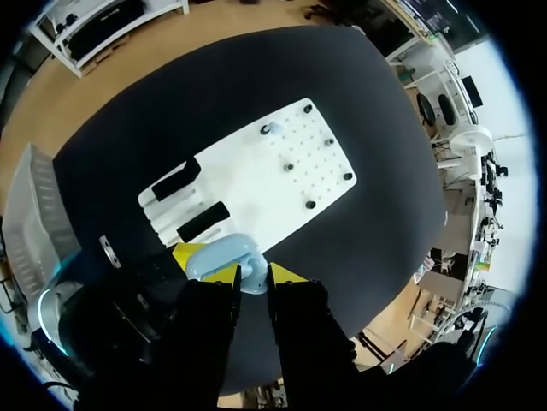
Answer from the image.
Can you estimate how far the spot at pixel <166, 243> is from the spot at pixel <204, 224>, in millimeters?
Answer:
~66 mm
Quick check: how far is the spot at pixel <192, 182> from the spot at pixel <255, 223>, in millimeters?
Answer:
~98 mm
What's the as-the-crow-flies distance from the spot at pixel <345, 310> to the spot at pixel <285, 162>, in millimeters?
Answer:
~294 mm
